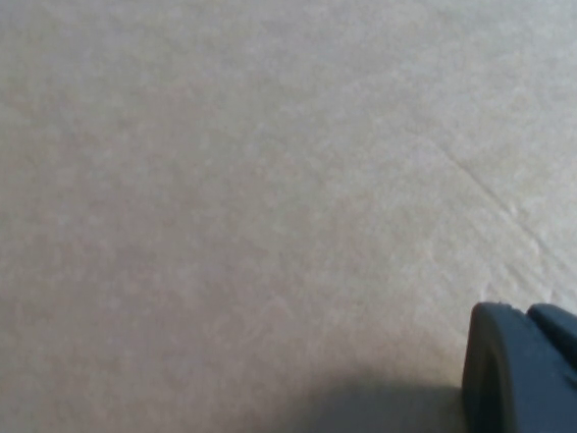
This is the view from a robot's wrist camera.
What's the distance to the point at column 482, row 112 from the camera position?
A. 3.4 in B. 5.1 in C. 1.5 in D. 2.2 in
B.
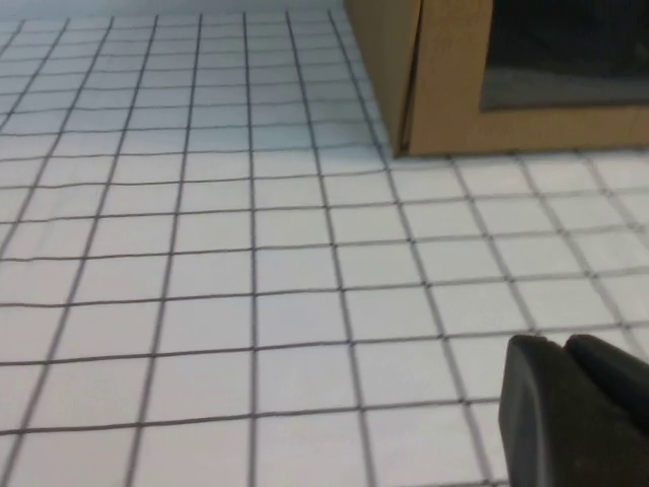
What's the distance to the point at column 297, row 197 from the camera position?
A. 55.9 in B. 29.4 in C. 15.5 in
C.
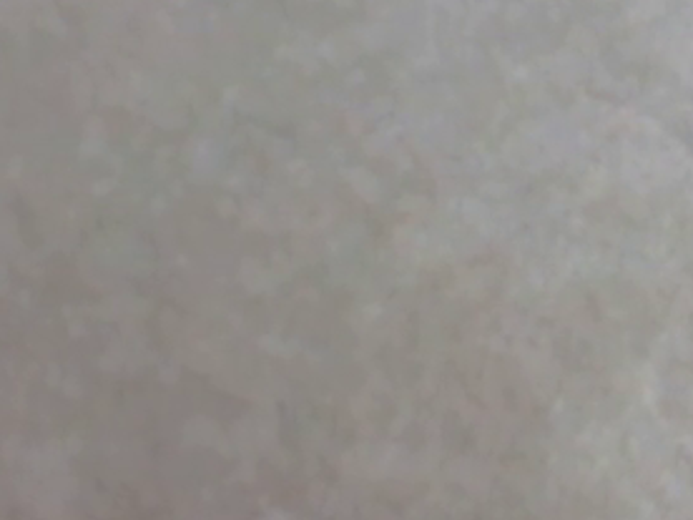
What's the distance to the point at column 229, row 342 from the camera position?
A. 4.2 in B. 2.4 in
A.
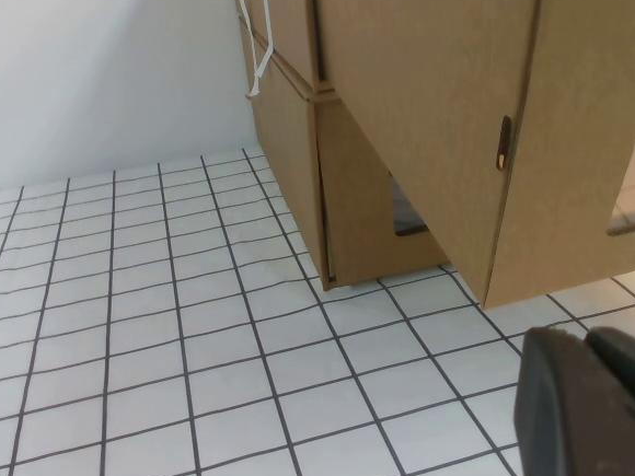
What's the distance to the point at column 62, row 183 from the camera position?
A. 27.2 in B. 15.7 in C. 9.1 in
A.
